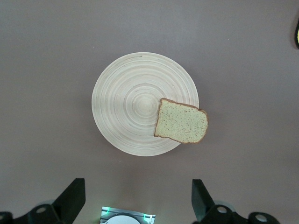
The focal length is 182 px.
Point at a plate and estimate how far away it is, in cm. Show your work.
Pixel: (126, 103)
Edge pixels: (119, 148), (166, 57)
Size in the image = √((166 − 119)² + (148 − 57)²) = 102 px
Actual size ≈ 29.7 cm
Distance = focal length × actual size ÷ size in the image = 182 × 29.7 ÷ 102 = 53.0 cm
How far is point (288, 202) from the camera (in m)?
0.635
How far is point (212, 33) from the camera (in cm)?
48.9
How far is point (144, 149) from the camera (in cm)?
55.2
